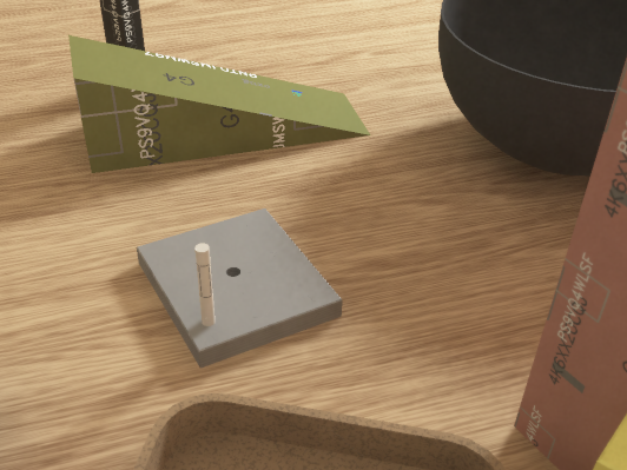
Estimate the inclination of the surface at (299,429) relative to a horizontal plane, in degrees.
90 degrees
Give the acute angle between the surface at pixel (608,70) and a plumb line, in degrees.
44 degrees
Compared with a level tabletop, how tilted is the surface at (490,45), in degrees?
57 degrees
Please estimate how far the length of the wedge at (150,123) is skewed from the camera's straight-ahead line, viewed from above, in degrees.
73 degrees
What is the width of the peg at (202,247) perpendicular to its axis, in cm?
0.5 centimeters
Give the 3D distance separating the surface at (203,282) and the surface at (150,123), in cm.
14.2 centimeters
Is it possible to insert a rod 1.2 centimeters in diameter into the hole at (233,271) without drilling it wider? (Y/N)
N
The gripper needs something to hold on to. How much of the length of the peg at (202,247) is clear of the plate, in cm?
4.0 centimeters
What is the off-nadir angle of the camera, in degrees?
52 degrees
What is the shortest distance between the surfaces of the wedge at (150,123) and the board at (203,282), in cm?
6.7 centimeters
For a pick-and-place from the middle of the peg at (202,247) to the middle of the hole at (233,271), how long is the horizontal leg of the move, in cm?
3.3 centimeters
